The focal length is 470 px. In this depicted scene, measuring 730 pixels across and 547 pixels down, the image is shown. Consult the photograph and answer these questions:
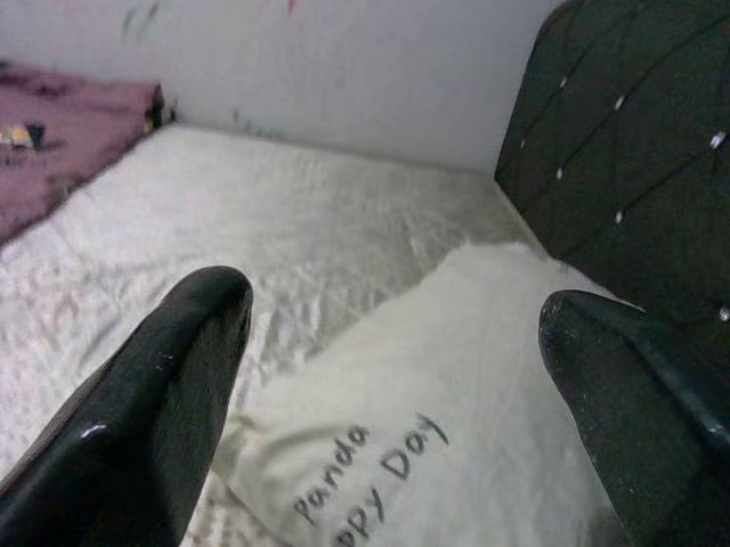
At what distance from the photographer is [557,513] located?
1.171 feet

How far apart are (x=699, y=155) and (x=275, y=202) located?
0.797m

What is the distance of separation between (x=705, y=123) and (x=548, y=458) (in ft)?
1.893

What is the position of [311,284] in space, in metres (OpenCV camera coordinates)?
(-0.099, 0.021, 0.815)

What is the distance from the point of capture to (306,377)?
17.57 inches

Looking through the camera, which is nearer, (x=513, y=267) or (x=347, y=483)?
(x=347, y=483)

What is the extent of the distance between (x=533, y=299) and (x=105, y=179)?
925mm

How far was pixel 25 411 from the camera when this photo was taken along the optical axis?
50.5 cm

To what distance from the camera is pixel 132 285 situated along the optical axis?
2.380ft

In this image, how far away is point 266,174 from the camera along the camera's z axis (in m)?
1.202

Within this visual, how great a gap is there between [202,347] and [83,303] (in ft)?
2.317

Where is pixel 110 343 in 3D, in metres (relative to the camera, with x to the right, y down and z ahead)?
(-0.338, 0.093, 0.611)

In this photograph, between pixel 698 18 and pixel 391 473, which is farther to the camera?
pixel 698 18

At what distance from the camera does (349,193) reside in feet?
3.935

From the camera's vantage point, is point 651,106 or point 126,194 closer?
point 651,106

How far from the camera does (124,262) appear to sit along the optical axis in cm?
77.3

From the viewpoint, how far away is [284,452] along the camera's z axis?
0.387m

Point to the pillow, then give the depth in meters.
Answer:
(457, 386), 0.421 meters
